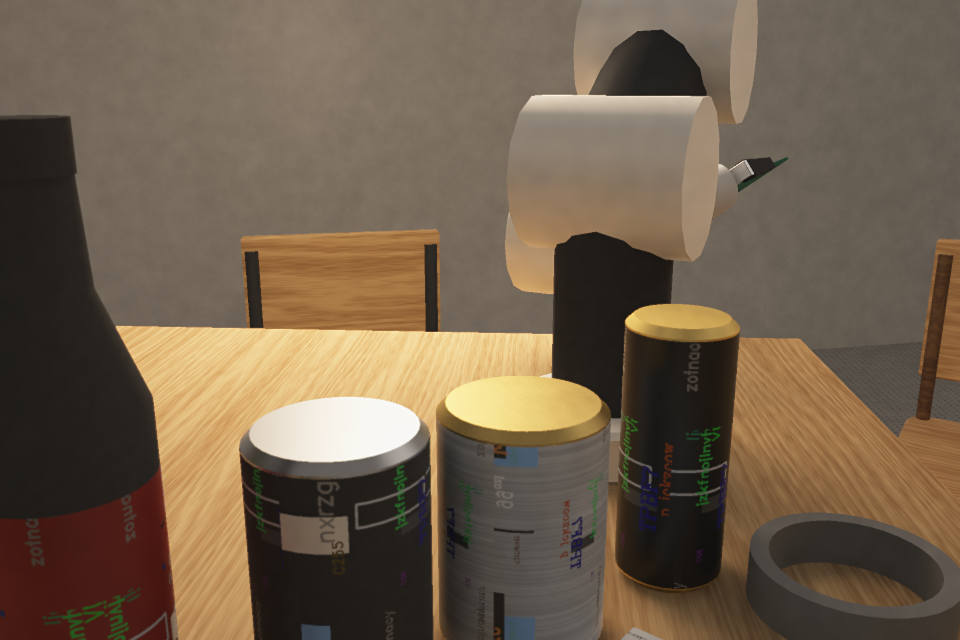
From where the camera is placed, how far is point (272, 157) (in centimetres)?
321.8

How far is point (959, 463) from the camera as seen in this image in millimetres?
1679

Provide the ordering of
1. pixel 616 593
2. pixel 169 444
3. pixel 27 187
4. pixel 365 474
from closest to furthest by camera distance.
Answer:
1. pixel 27 187
2. pixel 365 474
3. pixel 616 593
4. pixel 169 444

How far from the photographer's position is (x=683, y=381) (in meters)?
0.40

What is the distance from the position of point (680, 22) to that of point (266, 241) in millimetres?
1396

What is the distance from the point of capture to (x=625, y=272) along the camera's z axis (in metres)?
0.53

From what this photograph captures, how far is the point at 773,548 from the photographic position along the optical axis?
43.8 cm

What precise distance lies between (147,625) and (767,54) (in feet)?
11.99

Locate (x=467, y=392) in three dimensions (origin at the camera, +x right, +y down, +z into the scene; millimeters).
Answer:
(-5, 32, 383)

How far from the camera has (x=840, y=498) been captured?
0.53 metres

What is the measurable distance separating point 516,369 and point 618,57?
0.939 ft

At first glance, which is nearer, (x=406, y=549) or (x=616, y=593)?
(x=406, y=549)

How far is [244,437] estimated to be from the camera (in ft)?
1.12

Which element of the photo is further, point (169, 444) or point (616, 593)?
point (169, 444)

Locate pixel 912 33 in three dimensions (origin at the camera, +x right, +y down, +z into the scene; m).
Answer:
(1.786, -1.183, 3.629)

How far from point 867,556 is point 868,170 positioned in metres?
3.69

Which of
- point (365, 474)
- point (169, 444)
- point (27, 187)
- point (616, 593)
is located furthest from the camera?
point (169, 444)

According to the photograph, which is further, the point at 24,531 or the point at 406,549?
the point at 406,549

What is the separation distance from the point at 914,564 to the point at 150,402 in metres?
0.36

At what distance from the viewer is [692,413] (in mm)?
399

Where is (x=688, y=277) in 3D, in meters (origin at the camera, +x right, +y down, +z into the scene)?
(0.878, -0.179, 3.701)

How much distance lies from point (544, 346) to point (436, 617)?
436 millimetres

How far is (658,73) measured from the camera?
1.819 ft
